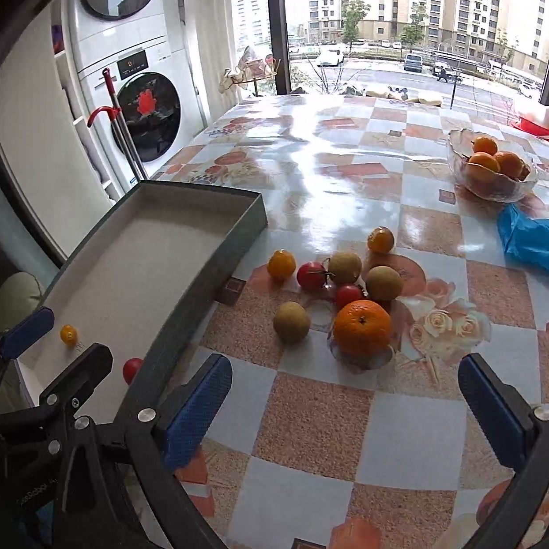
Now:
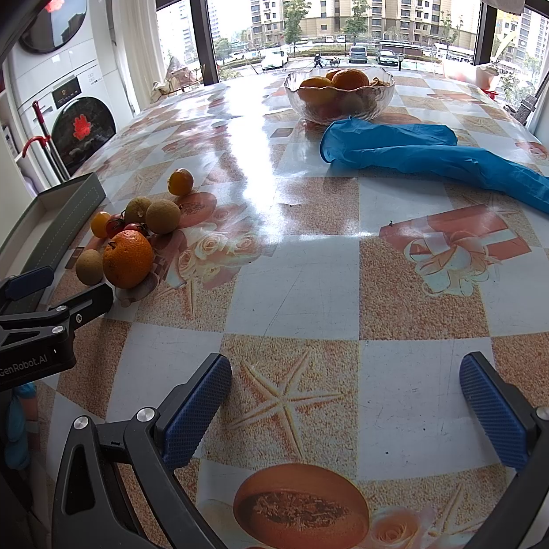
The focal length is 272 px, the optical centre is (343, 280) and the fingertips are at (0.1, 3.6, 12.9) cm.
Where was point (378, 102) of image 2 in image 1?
[521, 185]
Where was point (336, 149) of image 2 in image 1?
[512, 243]
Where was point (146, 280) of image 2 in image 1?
[382, 350]
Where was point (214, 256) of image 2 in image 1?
[445, 335]
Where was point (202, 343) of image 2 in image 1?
[456, 410]
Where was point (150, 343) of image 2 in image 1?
[403, 411]
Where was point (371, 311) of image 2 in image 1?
[546, 385]
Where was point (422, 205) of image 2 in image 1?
out of view
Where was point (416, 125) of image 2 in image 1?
out of view
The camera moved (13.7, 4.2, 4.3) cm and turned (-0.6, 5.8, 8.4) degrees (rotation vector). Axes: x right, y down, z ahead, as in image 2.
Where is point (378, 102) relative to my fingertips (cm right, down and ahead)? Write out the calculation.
Same point in image 1: (521, 185)
Lens distortion: too large to triangulate
Depth ≈ 23.0 cm
Right of the camera ≈ 3.5 cm
Down from the camera ≈ -17.9 cm
From the fingertips = (right, down, depth) - fingertips = (3.5, -17.9, 23.0) - (0.1, 3.6, 12.9) = (3.4, -21.5, 10.1) cm
Is that point where the fingertips would close? no
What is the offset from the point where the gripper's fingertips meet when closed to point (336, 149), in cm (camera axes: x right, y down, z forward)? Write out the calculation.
Same point in image 1: (512, 243)
Lens distortion: too large to triangulate
Depth ≈ 19.0 cm
Right of the camera ≈ -0.6 cm
Down from the camera ≈ -9.9 cm
From the fingertips = (right, down, depth) - fingertips = (-0.6, -9.9, 19.0) - (0.1, 3.6, 12.9) = (-0.7, -13.5, 6.1) cm
Is that point where the fingertips would close? no
